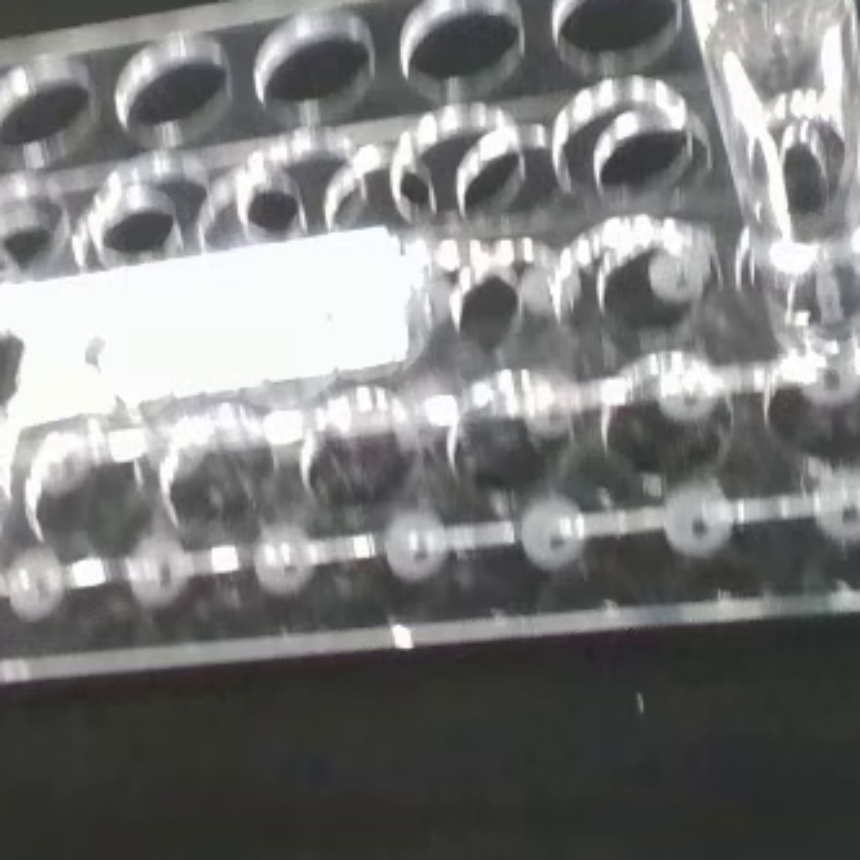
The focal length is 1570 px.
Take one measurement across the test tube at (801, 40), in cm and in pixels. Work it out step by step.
True span ≈ 1.7 cm
Endpoints: (703, 58), (858, 30)
Apparent span = √((858 - 703)² + (58 - 30)²) = 158 px
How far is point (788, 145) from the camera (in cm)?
18.0
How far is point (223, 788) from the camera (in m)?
0.259
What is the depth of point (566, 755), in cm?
24.7
